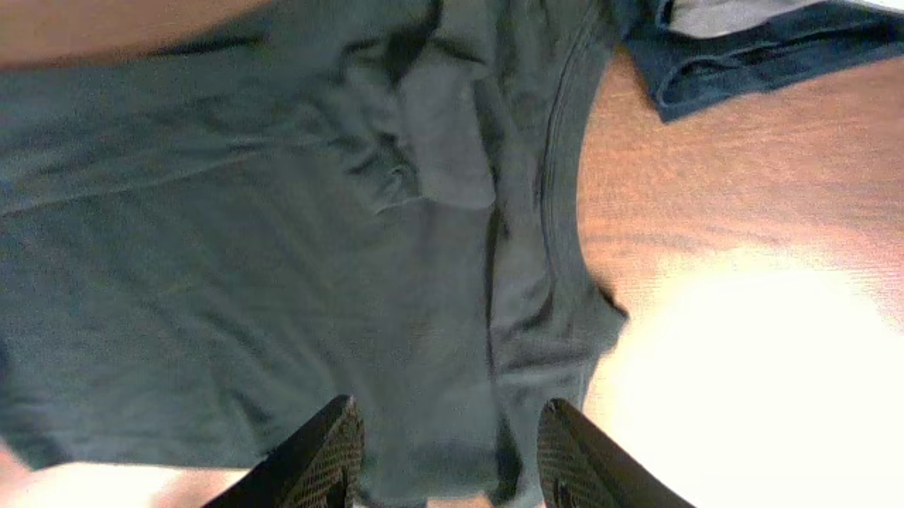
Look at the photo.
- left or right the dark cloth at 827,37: right
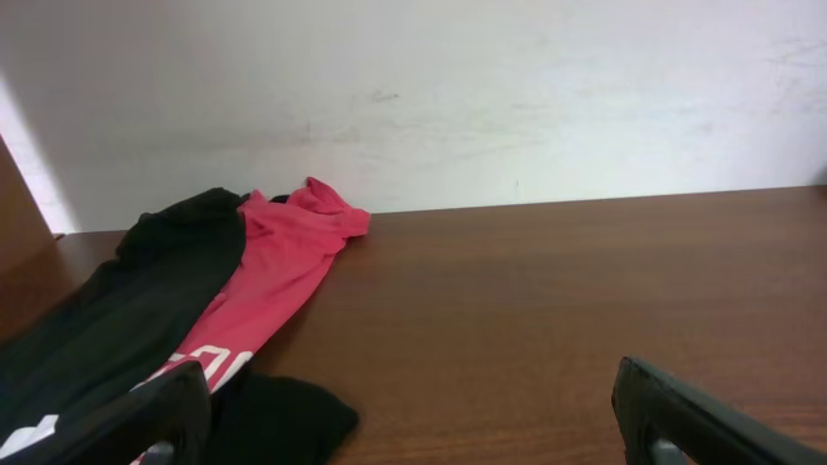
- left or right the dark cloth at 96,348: left
